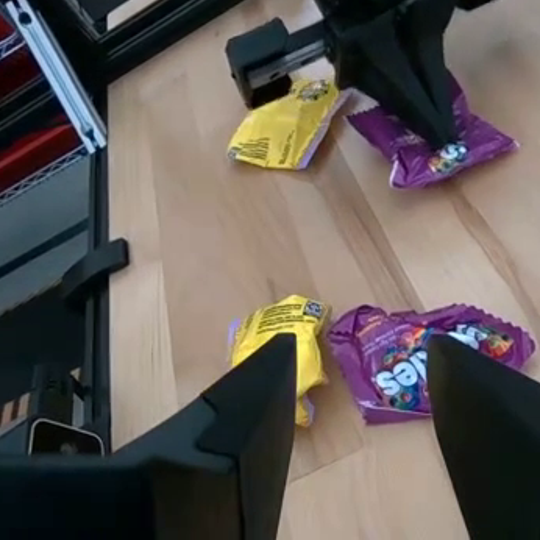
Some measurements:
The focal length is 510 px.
Q: Is the gripper pointing at the small yellow packet at (295,316) tightly enough, meaning within 0.04 m? True or false?
A: false
Q: Relative to my gripper, is the purple packet at (380,337) on the left or the right? Answer in a sentence.
A: I'm going with right.
Q: How much more must the gripper move forward for its fingers to be level with the small yellow packet at (295,316), in metres? Tell me briefly.
A: Approximately 0.122 m.
Q: Calculate the gripper-frame translation, excluding approach, that aligns the gripper with the purple candy at (425,166). Give it in metres. Answer in a sentence.
A: Adjust 0.049 m right and 0.007 m up.
